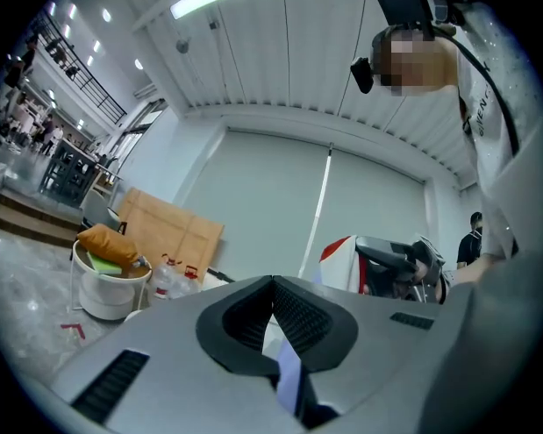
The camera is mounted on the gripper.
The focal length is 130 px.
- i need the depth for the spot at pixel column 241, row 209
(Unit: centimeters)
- 171 centimeters
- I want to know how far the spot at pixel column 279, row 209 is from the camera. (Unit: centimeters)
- 167 centimeters
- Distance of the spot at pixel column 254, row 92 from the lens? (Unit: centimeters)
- 164 centimeters
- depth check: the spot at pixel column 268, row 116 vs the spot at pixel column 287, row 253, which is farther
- the spot at pixel column 268, row 116
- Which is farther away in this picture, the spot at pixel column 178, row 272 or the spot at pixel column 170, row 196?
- the spot at pixel column 170, row 196
